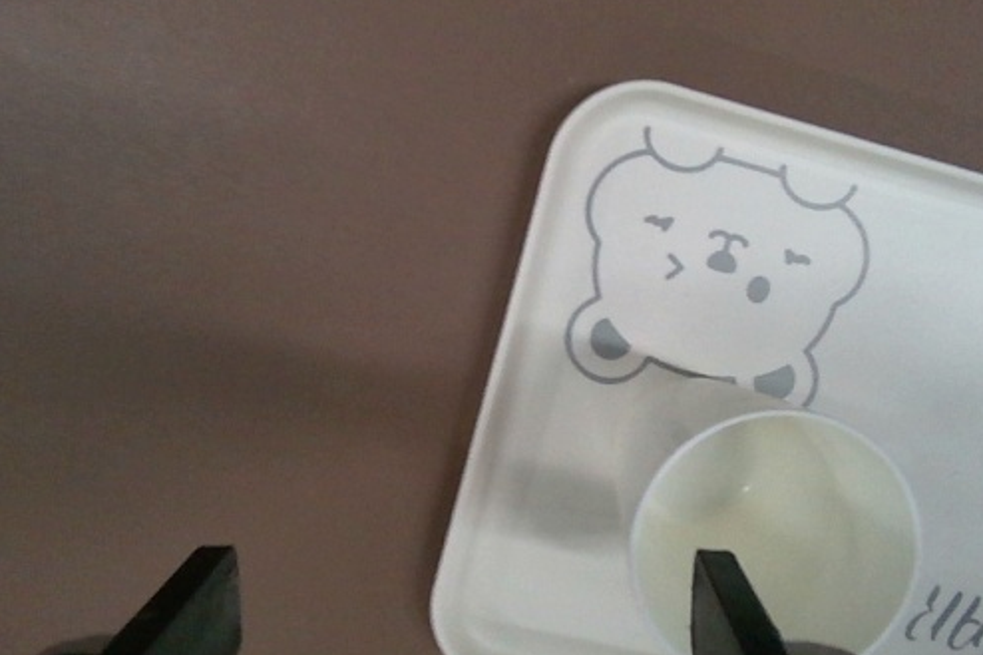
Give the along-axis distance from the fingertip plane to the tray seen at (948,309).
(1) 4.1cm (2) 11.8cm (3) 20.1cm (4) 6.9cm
(2) 11.8cm

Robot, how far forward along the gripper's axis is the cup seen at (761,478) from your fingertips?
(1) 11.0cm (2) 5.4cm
(1) 11.0cm

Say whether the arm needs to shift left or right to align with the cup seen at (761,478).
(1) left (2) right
(2) right

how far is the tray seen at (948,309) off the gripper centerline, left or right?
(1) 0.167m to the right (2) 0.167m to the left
(1) 0.167m to the right

